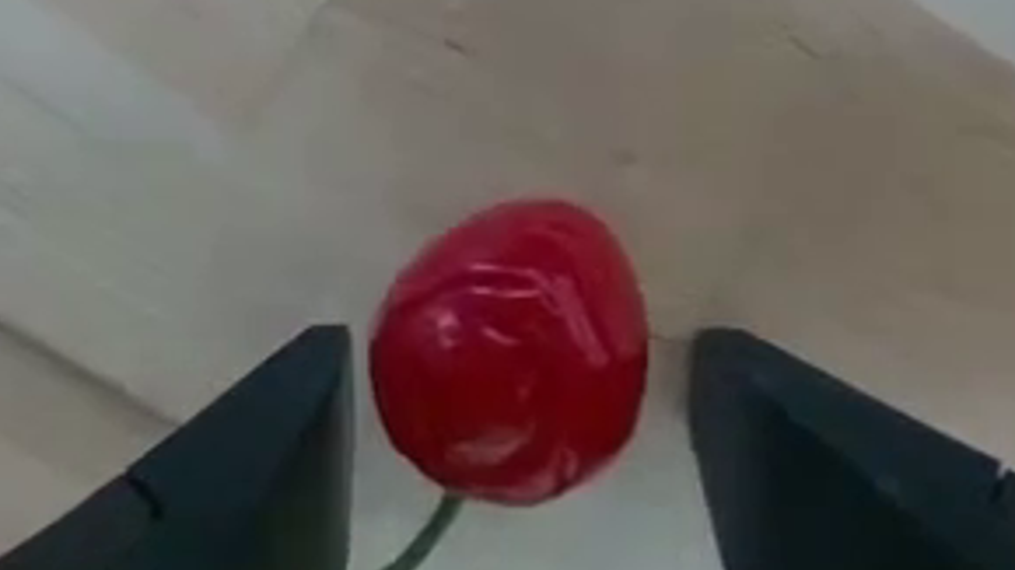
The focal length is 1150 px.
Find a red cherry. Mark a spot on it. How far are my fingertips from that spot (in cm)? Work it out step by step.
Where the fingertips would meet: at (558, 373), depth ≈ 10.9 cm
Red cherry: at (509, 358), depth ≈ 9.1 cm
Ahead = object depth − fingertip depth = 9.1 − 10.9 = -1.8 cm
Right of the fingertips ≈ -0.6 cm
Down from the fingertips ≈ -0.4 cm
Straight-line distance = √(ahead² + right² + down²) = √((-1.8)² + (-0.6)² + (-0.4)²) = 1.9 cm
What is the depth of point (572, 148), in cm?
10.7
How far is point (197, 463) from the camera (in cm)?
7.5
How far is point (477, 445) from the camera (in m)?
0.092
